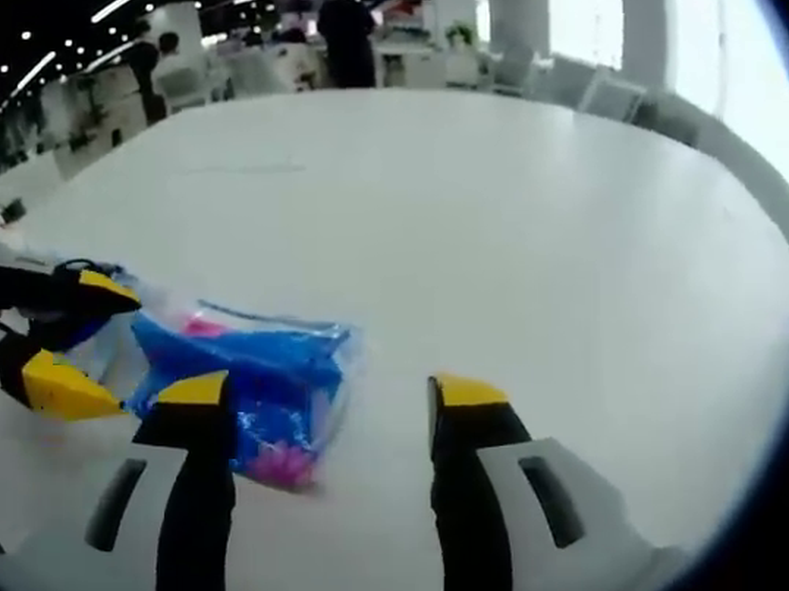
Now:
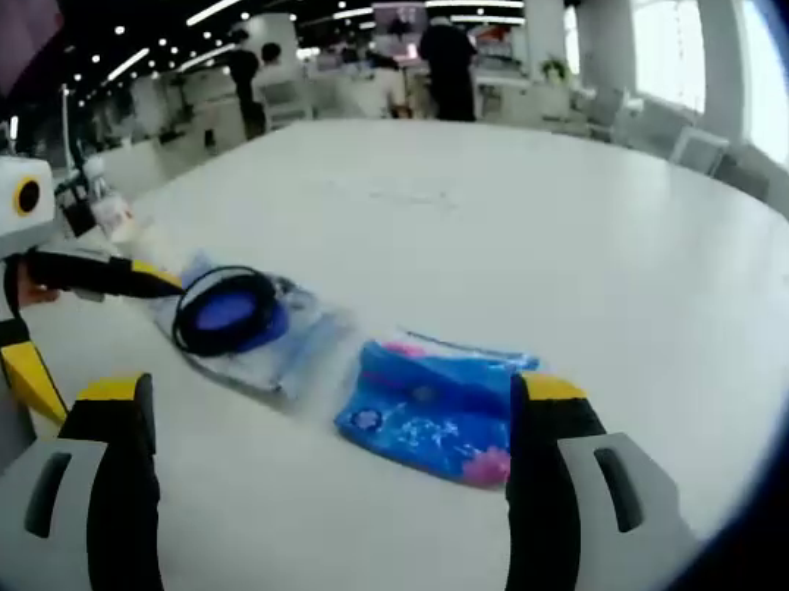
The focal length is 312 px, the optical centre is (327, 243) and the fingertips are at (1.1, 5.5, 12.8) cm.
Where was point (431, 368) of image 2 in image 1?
[211, 346]
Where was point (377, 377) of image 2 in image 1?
[162, 358]
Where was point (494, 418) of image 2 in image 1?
[284, 404]
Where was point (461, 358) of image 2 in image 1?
[260, 332]
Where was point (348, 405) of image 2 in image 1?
[137, 390]
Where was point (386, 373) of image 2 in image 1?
[169, 352]
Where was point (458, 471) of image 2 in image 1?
[244, 468]
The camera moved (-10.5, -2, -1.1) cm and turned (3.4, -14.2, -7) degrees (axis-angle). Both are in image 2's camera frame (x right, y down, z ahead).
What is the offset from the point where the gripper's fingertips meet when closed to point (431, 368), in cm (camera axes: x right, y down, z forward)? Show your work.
Match in image 1: (211, 346)
Lens distortion: too large to triangulate
Estimated depth ≈ 17.5 cm
Right of the camera ≈ 6.5 cm
Down from the camera ≈ 7.8 cm
Offset = (right, down, depth) − fingertips = (6.5, 7.8, 17.5) − (1.1, 5.5, 12.8) = (5.4, 2.3, 4.7) cm
Between the fingers? no
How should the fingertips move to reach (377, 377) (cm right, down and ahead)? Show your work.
Match in image 1: (162, 358)
Lens distortion: too large to triangulate
Estimated depth ≈ 19.2 cm
Right of the camera ≈ 3.3 cm
Down from the camera ≈ 8.9 cm
Offset = (right, down, depth) − fingertips = (3.3, 8.9, 19.2) − (1.1, 5.5, 12.8) = (2.2, 3.4, 6.4) cm
Between the fingers? no
